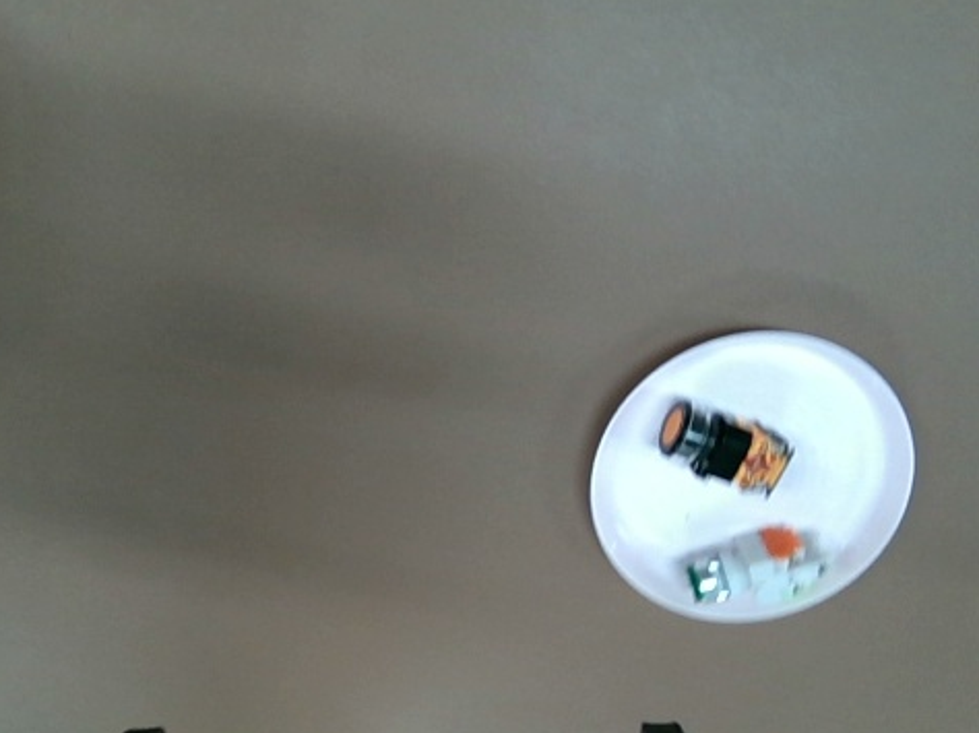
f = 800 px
Can the hand, opened 450 mm, get around the white plate @ (845, 488)?
A) Yes B) No
=> A
Along the viewing direction, how far away is the white plate @ (845, 488)?
A) 262 mm B) 475 mm C) 864 mm
=> B
